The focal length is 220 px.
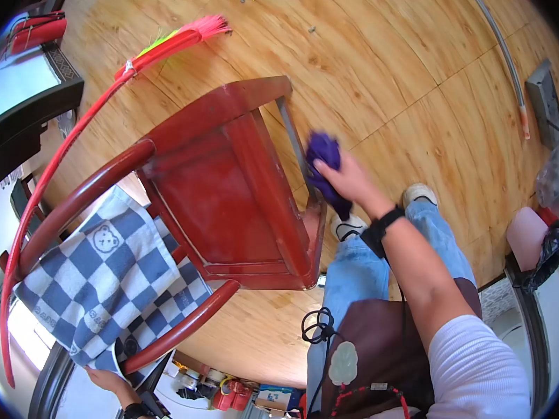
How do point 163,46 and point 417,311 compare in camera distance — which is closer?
point 417,311

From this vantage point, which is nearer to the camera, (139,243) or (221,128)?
(221,128)

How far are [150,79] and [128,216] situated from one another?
0.50 meters

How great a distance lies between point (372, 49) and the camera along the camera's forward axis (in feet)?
1.23

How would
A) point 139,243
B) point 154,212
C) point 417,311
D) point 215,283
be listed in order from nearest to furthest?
point 417,311 < point 139,243 < point 154,212 < point 215,283

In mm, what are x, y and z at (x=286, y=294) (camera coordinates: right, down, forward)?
(33, 412, 980)

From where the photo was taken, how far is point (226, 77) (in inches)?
19.34

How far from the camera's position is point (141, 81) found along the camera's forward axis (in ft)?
1.70

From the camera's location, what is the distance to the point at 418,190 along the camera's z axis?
508 mm

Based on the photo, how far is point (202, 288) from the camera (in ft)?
1.92

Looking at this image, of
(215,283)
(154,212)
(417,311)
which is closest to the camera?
(417,311)

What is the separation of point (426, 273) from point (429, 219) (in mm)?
254

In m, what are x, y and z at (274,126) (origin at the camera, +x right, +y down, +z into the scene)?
(-0.014, -0.225, 0.553)

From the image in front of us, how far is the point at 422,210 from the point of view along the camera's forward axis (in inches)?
18.38

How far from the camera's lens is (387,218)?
31.1 cm

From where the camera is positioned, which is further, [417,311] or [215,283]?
[215,283]

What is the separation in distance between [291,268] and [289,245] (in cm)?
5.5

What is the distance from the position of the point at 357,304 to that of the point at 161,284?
401mm

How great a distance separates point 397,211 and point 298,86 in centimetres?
37.6

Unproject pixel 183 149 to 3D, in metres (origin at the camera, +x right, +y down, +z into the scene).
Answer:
(-0.144, -0.090, 0.290)

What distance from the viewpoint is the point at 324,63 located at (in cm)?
42.4

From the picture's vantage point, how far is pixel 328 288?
1.672 feet

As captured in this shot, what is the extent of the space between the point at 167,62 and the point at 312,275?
0.71m
